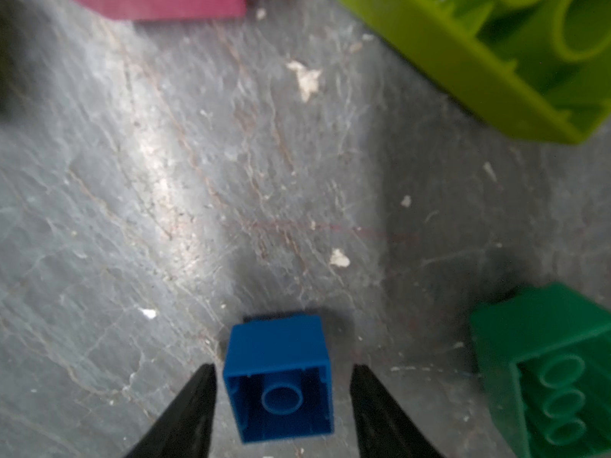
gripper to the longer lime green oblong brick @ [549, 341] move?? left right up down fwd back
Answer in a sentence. It's 7.6 centimetres to the right, 2.7 centimetres up and 0.8 centimetres back.
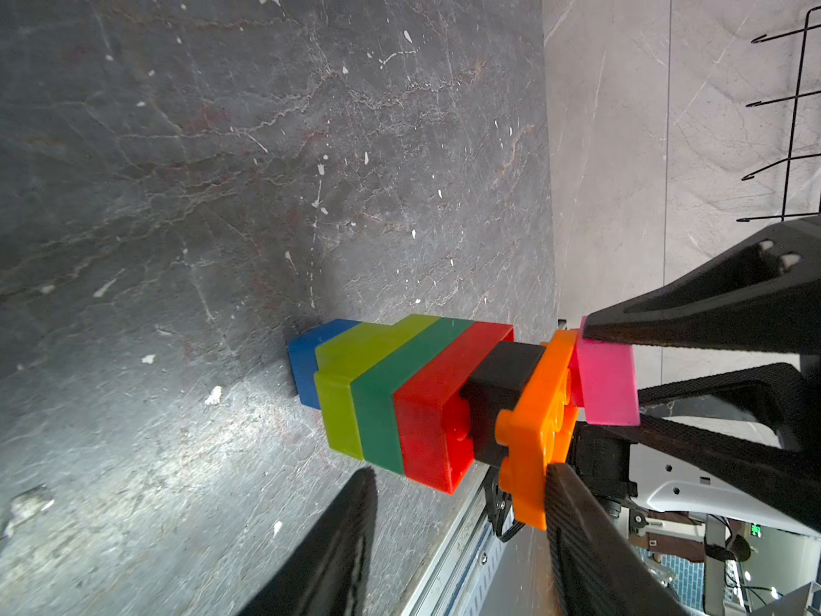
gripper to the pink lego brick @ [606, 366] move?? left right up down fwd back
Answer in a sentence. It's 5.3 centimetres to the right, 1.0 centimetres up and 3.8 centimetres forward.
